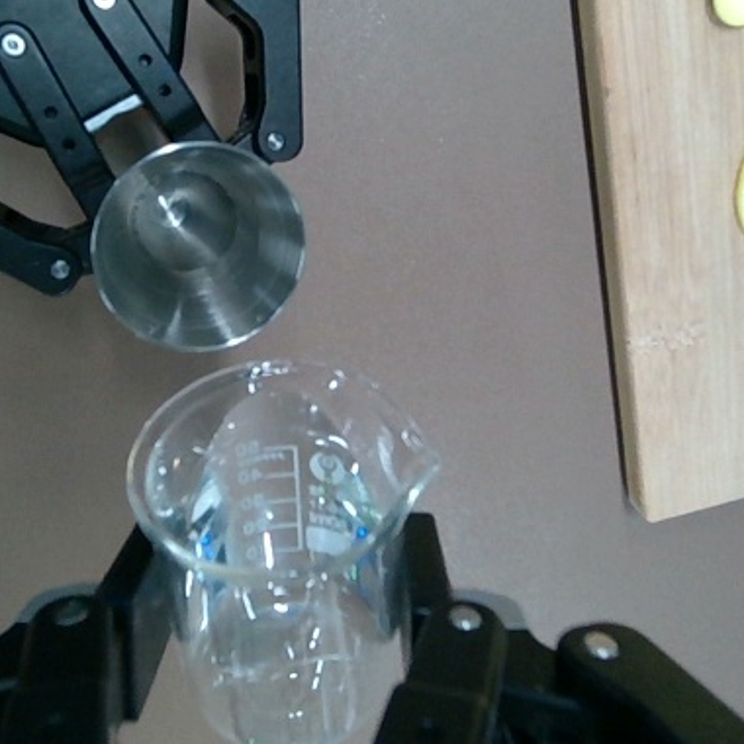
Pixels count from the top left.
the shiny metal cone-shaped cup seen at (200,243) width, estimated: 1.5 inches
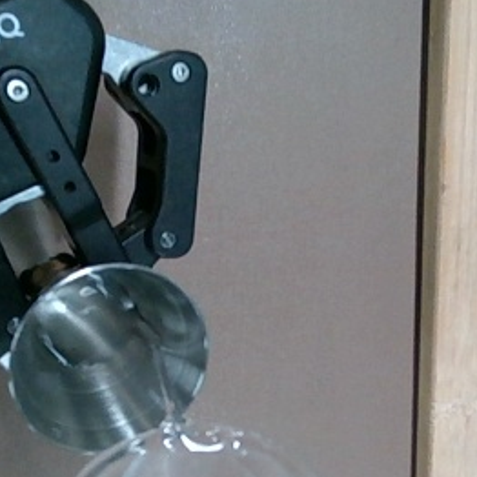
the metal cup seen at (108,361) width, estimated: 1.6 inches
